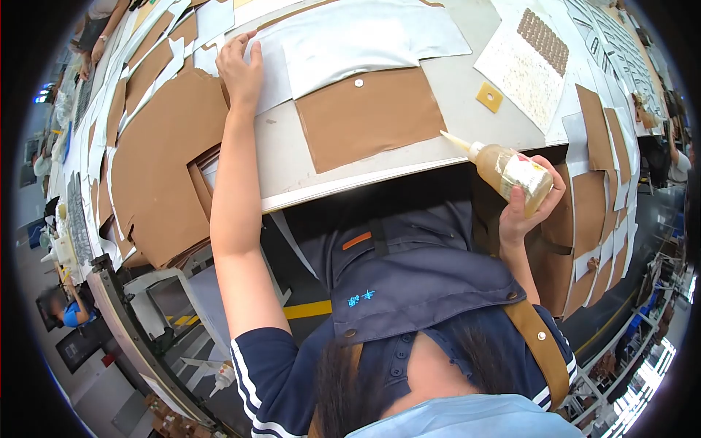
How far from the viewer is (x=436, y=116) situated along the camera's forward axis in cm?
29.9

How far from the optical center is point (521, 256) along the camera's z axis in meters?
0.294

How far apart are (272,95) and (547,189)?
1.323 feet

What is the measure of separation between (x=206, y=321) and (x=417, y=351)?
62.9 cm

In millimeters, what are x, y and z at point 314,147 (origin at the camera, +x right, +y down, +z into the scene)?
(-69, -102, 313)

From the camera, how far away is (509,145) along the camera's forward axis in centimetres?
30.2

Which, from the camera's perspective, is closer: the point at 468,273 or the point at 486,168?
the point at 486,168

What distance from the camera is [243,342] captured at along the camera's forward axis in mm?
207

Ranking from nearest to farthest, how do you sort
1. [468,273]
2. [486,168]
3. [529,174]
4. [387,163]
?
[529,174] → [486,168] → [468,273] → [387,163]

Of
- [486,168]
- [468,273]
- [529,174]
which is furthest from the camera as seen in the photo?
[468,273]

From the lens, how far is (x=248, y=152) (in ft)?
0.935

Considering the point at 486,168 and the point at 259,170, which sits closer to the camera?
the point at 486,168

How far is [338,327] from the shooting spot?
0.806ft

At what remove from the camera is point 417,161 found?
311mm

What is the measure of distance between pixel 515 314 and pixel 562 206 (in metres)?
0.362

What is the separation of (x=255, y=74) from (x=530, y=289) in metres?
0.583

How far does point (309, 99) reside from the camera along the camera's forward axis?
11.84 inches

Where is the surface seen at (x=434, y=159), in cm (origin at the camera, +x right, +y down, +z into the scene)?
(10.7, -8.5, 31.0)

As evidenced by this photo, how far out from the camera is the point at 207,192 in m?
0.310

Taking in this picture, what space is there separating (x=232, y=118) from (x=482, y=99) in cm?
38.5

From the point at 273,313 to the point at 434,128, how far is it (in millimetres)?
344

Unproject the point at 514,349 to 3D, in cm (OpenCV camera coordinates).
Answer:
(15.7, 13.6, 16.1)
